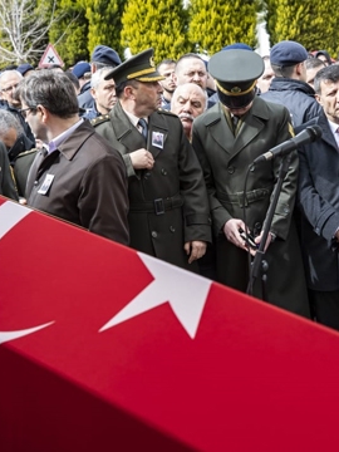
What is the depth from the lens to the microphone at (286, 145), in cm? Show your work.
Edge pixels: (254, 166), (319, 127)
True size across the line of sight ≈ 35.5 cm
Size in the image = √((319 − 254)² + (166 − 127)²) = 76 px
Focal length ≈ 730 px
Distance from the camera = focal length × true size / size in the image = 730 × 35.5 / 76 = 341.0 cm
